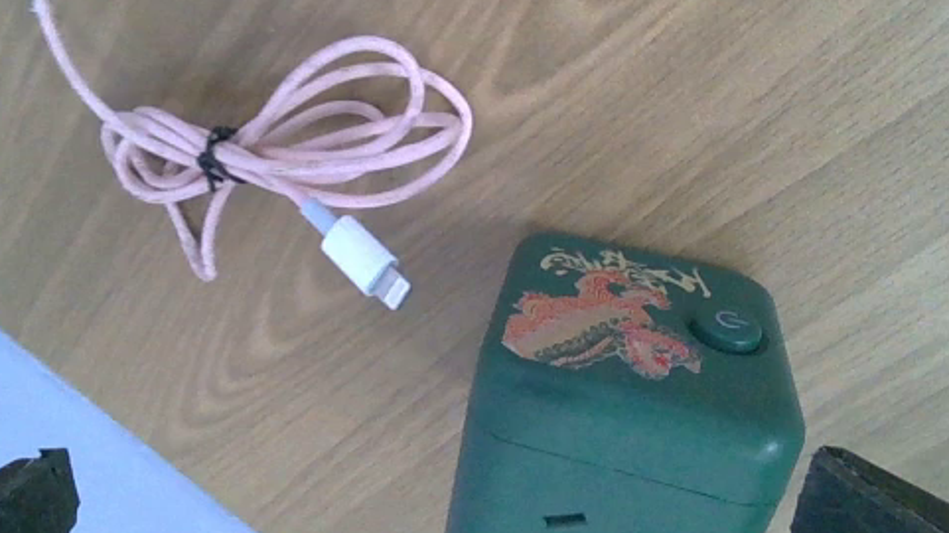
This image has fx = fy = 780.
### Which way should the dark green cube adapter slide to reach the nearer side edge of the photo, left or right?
right

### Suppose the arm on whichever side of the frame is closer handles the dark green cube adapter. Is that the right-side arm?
yes

